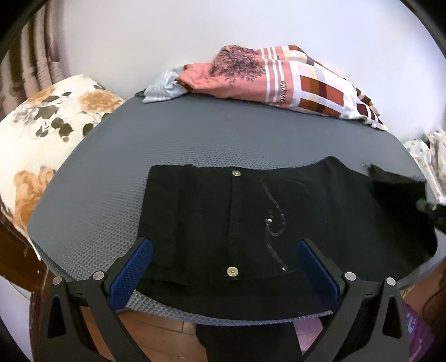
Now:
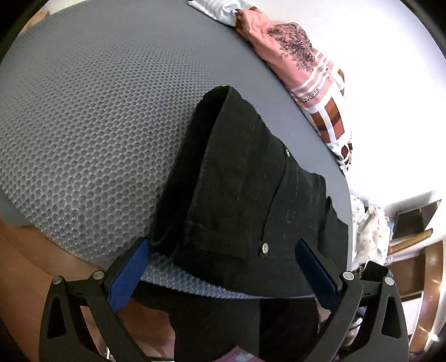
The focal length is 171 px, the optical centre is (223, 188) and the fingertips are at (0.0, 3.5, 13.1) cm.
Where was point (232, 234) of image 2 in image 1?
[169, 268]
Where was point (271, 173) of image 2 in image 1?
[211, 205]
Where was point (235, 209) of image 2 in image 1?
[173, 249]
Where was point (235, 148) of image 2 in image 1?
[161, 207]
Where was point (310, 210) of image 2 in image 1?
[321, 203]
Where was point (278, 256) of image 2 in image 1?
[266, 274]
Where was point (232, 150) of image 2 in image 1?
[159, 210]
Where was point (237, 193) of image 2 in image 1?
[171, 238]
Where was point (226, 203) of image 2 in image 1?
[162, 246]
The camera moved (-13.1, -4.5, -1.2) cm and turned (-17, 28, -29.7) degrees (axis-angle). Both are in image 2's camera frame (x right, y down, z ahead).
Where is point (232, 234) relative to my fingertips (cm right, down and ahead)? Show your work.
In image 1: (169, 268)
Lens distortion: noticeable, but triangulation still works here
With the camera's turn undone = (169, 268) rotated by (17, -28, 29.7) degrees = (27, 159)
Parallax in x = 27 - 232 = -205 px
Pixels from centre = 27 - 223 = -196 px
Depth = (focal length × move right - pixels from centre × move ahead) / parallax = (171 × (-13.1) - (-196) × (-1.2)) / (-205) = (-2240.1 - 235.2) / (-205) = -2475.3 / (-205) = 12.1 cm
Right of the camera = (x - centre x) × depth / focal length = (232 - 223) × 12.1 / 171 = 0.6 cm
Down from the camera = (y - centre y) × depth / focal length = (234 - 188) × 12.1 / 171 = 3.3 cm
Offset = (right, down, depth) - fingertips = (0.6, 3.3, 12.1) - (0.0, 3.5, 13.1) = (0.6, -0.2, -1.0) cm
Would closing now pinch that exact spot? yes
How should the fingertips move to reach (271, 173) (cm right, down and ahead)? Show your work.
In image 1: (211, 205)
Lens distortion: small
With the camera's turn undone = (211, 205) rotated by (17, -28, 29.7) degrees = (124, 119)
Parallax in x = 124 - 271 = -147 px
Pixels from centre = 124 - 223 = -99 px
Depth = (focal length × move right - pixels from centre × move ahead) / parallax = (171 × (-13.1) - (-99) × (-1.2)) / (-147) = (-2240.1 - 118.8) / (-147) = -2358.9 / (-147) = 16.0 cm
Right of the camera ≈ 4.7 cm
Down from the camera ≈ -1.4 cm
Offset = (right, down, depth) - fingertips = (4.7, -1.4, 16.0) - (0.0, 3.5, 13.1) = (4.7, -4.9, 2.9) cm
Would closing now pinch that exact spot? no
